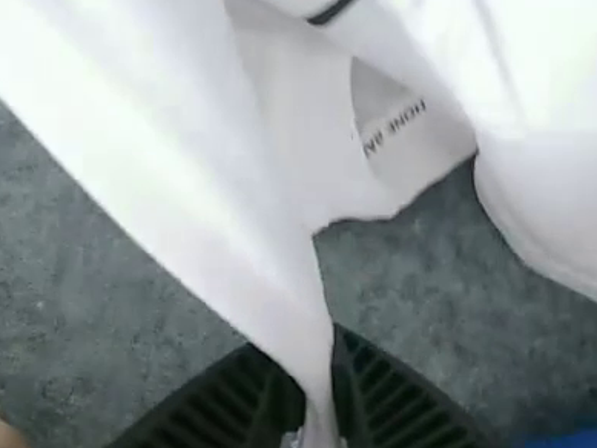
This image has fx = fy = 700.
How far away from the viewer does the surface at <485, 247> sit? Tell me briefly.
Estimated at 230 mm.
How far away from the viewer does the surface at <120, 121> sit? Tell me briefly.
Estimated at 117 mm.
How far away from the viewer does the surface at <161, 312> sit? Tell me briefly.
Estimated at 229 mm.
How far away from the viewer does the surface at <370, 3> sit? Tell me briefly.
Estimated at 199 mm.
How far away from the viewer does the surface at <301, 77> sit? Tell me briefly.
Estimated at 208 mm.
